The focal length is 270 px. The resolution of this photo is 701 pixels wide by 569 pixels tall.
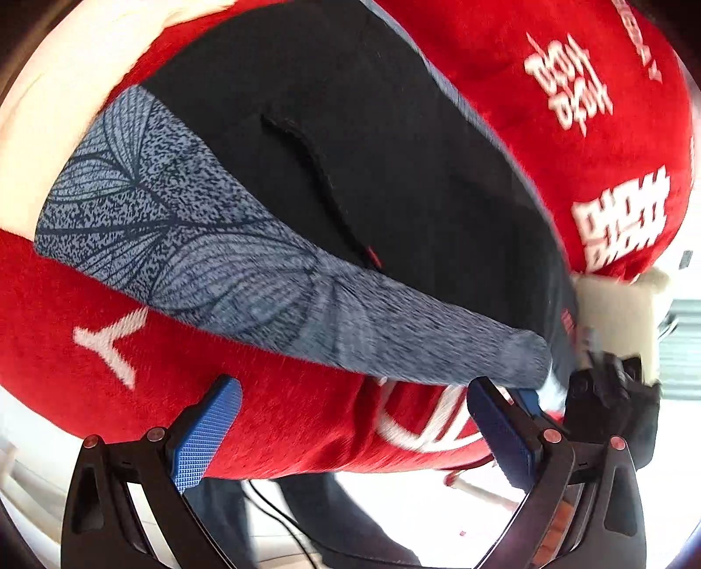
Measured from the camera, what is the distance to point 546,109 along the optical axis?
23.3 centimetres

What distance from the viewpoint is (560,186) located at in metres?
0.337

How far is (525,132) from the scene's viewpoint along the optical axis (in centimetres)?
28.1

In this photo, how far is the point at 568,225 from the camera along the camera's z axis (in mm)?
402

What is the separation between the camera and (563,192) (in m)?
0.345

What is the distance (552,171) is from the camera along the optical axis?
1.048 feet

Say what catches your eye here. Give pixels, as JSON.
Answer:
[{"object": "pants", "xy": [350, 153]}, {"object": "red blanket", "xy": [285, 415]}]

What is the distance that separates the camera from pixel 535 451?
5.8 centimetres
